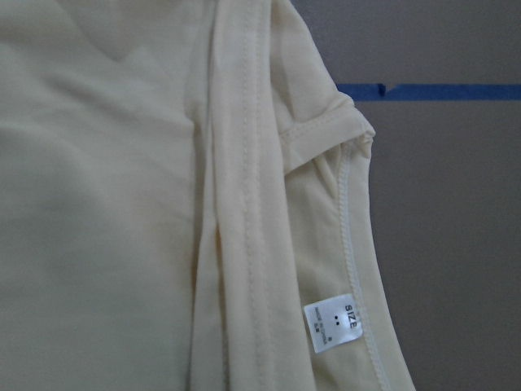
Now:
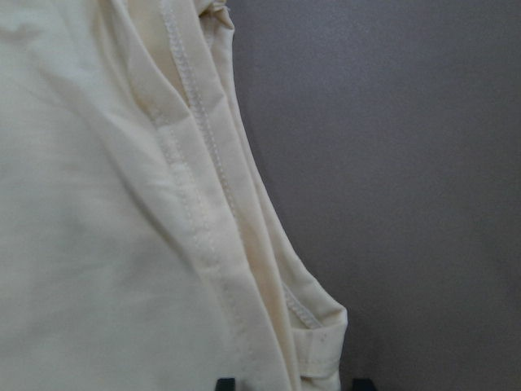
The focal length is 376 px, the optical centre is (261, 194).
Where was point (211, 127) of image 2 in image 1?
[352, 271]
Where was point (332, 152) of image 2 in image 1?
[452, 305]
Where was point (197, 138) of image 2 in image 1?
[339, 282]
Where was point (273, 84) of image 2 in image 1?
[402, 225]
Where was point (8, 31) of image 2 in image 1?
[110, 101]
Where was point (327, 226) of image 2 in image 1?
[446, 380]
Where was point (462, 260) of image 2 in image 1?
out of view
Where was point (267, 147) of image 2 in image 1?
[396, 293]
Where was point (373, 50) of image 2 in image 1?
[486, 206]
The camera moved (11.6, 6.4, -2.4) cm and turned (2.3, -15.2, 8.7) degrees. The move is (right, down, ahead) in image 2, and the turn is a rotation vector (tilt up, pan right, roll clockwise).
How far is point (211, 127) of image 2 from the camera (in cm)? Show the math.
In image 1: (352, 271)
Lens distortion: small
Without the rotation = (352, 271) rotated by (-2.3, 15.2, -8.7) degrees = (483, 272)
Shift in x = 483 − 211 = 272 px
Pixels from centre = 483 − 261 = 222 px
Depth = (focal length × move right − pixels from centre × move ahead) / shift = (376 × 11.6 − 222 × (-2.4)) / 272 = (4361.6 − (-532.8)) / 272 = 4894.4 / 272 = 18.0 cm
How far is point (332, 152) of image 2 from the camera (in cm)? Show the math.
In image 1: (452, 305)
Lens distortion: small
Without the rotation = (452, 305) rotated by (-2.3, 15.2, -8.7) degrees = (626, 301)
Shift in x = 626 − 332 = 294 px
Pixels from centre = 626 − 261 = 365 px
Depth = (focal length × move right − pixels from centre × move ahead) / shift = (376 × 11.6 − 365 × (-2.4)) / 294 = (4361.6 − (-876)) / 294 = 5237.6 / 294 = 17.8 cm
